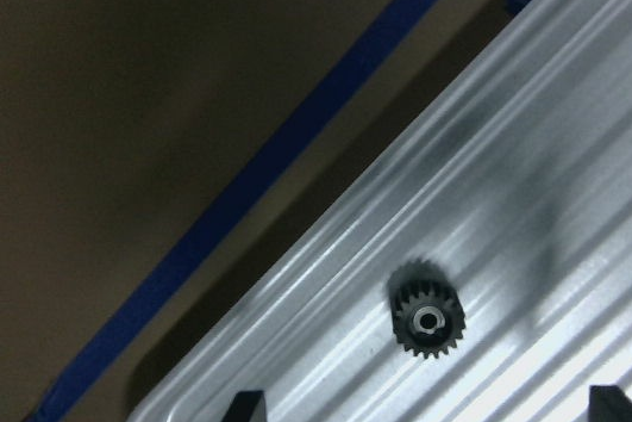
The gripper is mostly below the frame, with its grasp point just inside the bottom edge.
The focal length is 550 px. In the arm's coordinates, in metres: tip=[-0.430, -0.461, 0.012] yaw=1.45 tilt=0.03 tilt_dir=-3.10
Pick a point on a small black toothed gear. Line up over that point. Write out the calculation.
Small black toothed gear: at (426, 310)
Going straight down, the gripper lands at: (420, 381)
Gap right in the picture ~ 0.002 m
Gap up in the picture ~ 0.025 m
Picture right, in the arm's axes = (cos(yaw), sin(yaw)) = (cos(1.45), sin(1.45)) = (0.121, 0.993)
Picture up, in the arm's axes = (-sin(yaw), cos(yaw)) = (-0.993, 0.121)
Move = gap right * picture right + gap up * picture up = 0.002 * (0.121, 0.993) + 0.025 * (-0.993, 0.121) = (-0.025, 0.005) m
Target = tip + move = (-0.430, -0.461) + (-0.025, 0.005) = (-0.455, -0.456) m
Distance to move = sqrt((-0.025)**2 + 0.005**2) = 0.025 m
Already lined up (within 0.02 m)? 0.025 >= 0.02, so no
